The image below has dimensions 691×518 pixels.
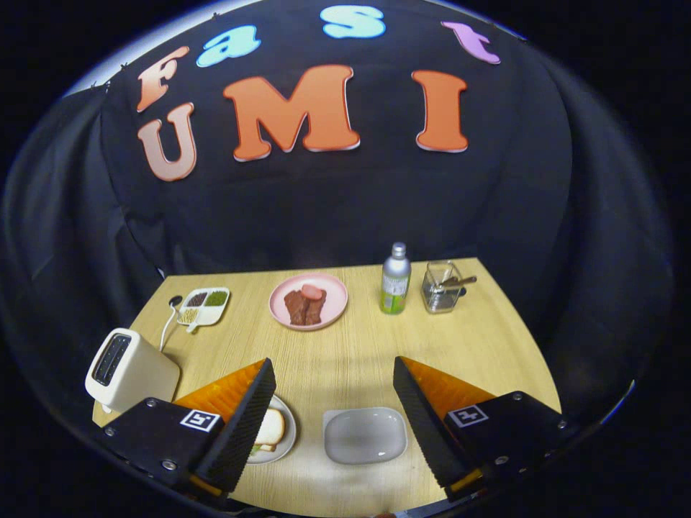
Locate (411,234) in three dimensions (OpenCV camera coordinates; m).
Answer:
(0.213, -0.090, 0.741)

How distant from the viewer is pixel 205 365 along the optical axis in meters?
0.43

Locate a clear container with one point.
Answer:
[440, 292]

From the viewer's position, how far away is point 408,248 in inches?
30.49

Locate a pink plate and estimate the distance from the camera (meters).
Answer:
[335, 301], 0.607 meters

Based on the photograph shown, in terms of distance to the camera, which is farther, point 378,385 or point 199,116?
point 199,116

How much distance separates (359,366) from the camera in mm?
427

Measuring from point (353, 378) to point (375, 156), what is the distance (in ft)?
2.07

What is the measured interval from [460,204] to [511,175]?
0.750 feet

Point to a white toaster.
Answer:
(129,370)

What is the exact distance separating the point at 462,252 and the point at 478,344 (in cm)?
42.9

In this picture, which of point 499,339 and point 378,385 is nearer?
point 378,385

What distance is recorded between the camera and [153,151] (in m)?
0.58

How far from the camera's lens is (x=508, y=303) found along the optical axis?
52.2 centimetres

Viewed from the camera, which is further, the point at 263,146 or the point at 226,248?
the point at 226,248

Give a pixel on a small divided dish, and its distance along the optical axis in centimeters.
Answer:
[203,306], 59.2 centimeters

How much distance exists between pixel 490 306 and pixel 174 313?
880 mm

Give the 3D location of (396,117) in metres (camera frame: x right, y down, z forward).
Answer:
(0.144, -0.446, 0.528)

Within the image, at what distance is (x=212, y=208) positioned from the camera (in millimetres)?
743

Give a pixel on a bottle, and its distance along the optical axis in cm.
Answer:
(396, 279), 48.3 cm

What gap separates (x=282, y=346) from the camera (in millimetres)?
488

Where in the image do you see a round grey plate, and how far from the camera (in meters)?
(286, 439), 0.277 meters

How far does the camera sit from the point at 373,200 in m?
0.68
